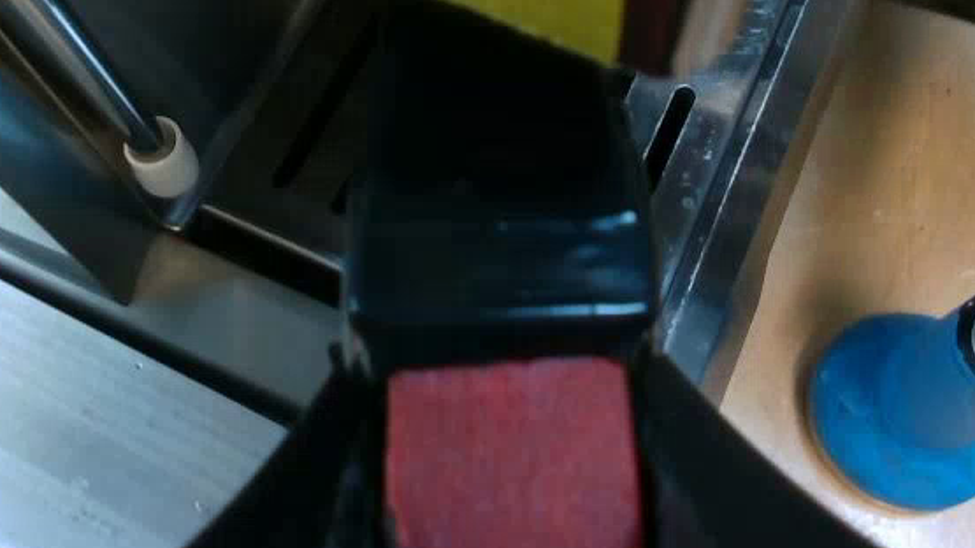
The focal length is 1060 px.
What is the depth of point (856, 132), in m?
0.324
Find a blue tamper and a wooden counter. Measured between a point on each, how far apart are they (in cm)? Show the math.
Blue tamper: at (909, 411), depth ≈ 25.6 cm
Wooden counter: at (891, 192), depth ≈ 31.5 cm
Offset across the image ≈ 5.5 cm
Depth offset = 31.5 - 25.6 = 5.9 cm
Straight-line distance = √(offset across the image² + depth offset²) = √(5.5² + 5.9²) = 8.1 cm
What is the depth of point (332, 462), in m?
0.087
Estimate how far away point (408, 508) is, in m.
0.082
